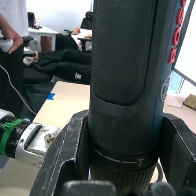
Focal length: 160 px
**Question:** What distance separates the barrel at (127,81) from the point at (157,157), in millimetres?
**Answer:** 46 millimetres

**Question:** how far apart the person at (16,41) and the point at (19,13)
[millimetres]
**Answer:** 235 millimetres

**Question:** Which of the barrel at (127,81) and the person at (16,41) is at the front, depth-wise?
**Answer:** the barrel

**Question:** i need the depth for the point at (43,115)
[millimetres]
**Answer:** 442 millimetres

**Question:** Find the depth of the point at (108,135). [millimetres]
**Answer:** 70 millimetres

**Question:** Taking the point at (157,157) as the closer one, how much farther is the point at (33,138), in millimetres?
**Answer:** 167 millimetres

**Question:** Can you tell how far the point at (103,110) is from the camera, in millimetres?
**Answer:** 67 millimetres

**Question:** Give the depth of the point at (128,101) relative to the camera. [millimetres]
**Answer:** 62 millimetres

